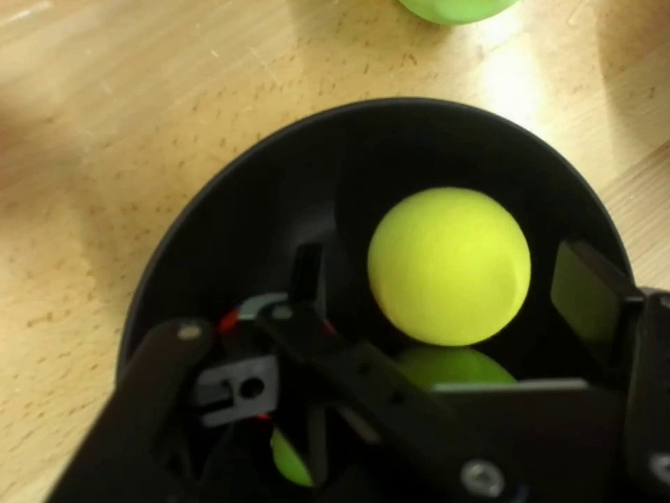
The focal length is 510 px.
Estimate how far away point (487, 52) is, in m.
0.23
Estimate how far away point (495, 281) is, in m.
0.17
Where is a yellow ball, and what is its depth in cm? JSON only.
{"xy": [449, 265], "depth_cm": 17.2}
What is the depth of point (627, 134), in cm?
25.4
